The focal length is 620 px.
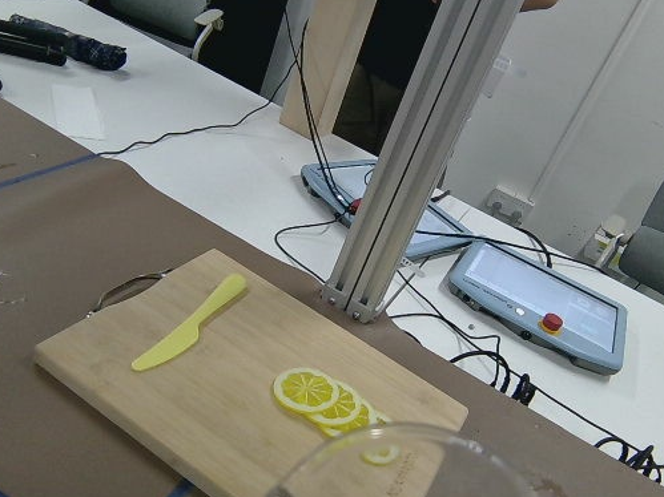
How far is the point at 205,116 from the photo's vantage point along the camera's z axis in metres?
1.29

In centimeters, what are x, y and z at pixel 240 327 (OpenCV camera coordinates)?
(-9.0, 7.7, 60.3)

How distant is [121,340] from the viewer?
0.54 meters

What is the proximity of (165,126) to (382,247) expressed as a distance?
2.296 feet

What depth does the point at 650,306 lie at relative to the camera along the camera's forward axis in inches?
47.69

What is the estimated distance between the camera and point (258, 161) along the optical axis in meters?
1.19

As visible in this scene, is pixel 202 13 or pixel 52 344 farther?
pixel 202 13

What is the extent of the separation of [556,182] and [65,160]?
2.08 m

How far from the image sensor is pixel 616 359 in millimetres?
944

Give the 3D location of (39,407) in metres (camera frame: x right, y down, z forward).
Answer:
(-0.227, 0.124, 0.483)

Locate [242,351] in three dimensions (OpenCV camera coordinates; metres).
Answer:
(-0.083, 0.097, 0.578)

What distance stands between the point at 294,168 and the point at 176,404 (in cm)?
77.5

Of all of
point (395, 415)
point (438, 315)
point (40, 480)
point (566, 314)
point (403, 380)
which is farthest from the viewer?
point (566, 314)

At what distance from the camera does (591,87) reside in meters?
2.25

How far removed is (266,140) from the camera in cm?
128.7

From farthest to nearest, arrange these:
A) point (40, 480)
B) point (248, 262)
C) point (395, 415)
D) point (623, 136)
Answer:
point (623, 136)
point (248, 262)
point (395, 415)
point (40, 480)

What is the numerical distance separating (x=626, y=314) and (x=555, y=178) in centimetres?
148.0

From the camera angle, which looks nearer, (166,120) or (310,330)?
(310,330)

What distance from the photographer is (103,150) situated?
1035 millimetres

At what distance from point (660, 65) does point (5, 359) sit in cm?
228.5

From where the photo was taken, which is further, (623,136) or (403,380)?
(623,136)

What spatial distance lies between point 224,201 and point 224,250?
0.32 m

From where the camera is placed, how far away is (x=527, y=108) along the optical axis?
2.39 m
